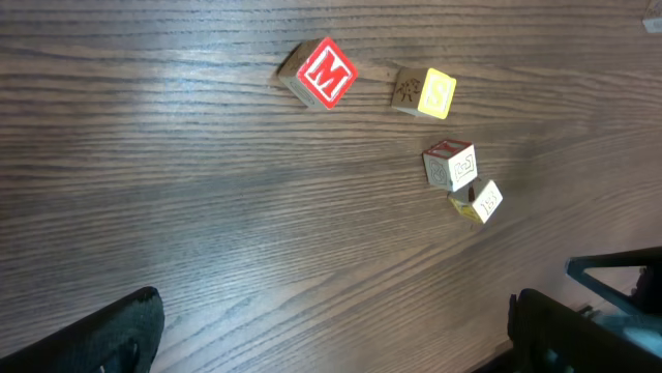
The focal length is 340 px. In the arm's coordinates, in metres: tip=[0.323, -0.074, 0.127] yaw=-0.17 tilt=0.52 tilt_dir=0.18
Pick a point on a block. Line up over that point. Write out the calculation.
Block: pixel (318, 73)
Spot straight below the gripper: (225, 185)
Gap right in the picture ≈ 0.049 m
Gap up in the picture ≈ 0.068 m
Picture right, in the arm's axes = (cos(yaw), sin(yaw)) = (cos(-0.17), sin(-0.17)) = (0.986, -0.169)
Picture up, in the arm's axes = (-sin(yaw), cos(yaw)) = (0.169, 0.986)
Move = gap right × picture right + gap up × picture up = 0.049 × (0.986, -0.169) + 0.068 × (0.169, 0.986) = (0.060, 0.059) m
Target = tip + move = (0.323, -0.074) + (0.060, 0.059) = (0.383, -0.015) m
Length of the move = √(0.060² + 0.059²) = 0.084 m
Lined up before the move (within 0.02 m)? 0.084 ≥ 0.02, so no
